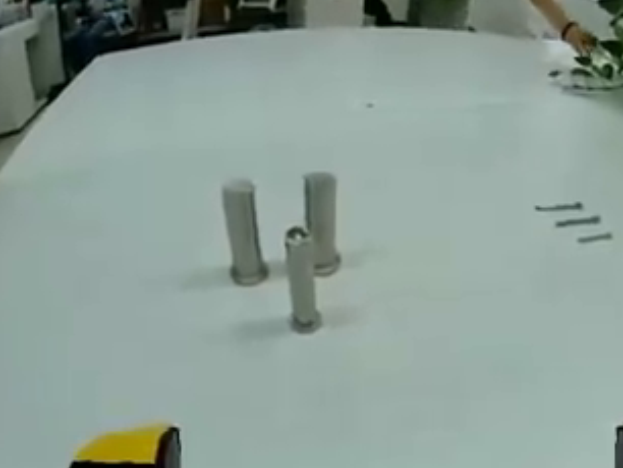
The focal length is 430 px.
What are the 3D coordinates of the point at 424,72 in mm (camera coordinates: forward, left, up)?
(675, -183, 276)

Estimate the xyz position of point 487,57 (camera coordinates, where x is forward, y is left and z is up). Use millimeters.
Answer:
(821, -367, 388)

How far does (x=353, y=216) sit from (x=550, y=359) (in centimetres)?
17.9

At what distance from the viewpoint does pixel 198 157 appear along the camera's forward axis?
41.8cm

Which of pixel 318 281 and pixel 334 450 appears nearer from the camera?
pixel 334 450

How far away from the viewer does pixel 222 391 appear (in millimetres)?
209

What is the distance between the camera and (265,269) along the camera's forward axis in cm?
28.5

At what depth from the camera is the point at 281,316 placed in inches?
9.88

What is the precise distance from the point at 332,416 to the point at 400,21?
442.0 cm

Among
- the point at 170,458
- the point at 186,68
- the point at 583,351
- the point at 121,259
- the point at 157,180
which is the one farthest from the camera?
the point at 186,68

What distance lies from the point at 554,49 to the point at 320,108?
92.9 cm

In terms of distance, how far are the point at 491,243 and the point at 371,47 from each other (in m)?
0.650

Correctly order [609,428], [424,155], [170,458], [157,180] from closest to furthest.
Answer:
[170,458] → [609,428] → [157,180] → [424,155]

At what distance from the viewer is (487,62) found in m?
0.785

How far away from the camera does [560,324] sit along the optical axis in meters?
0.232

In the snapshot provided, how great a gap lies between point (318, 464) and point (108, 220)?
0.861ft

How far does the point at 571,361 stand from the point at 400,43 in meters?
0.829

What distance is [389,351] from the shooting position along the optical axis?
0.744ft

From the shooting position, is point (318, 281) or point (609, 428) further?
point (318, 281)

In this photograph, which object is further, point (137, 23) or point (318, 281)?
point (137, 23)

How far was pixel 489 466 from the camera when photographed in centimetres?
16.6

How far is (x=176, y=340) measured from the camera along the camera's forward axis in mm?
237

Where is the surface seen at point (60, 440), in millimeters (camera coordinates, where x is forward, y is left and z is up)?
(180, 138, -104)
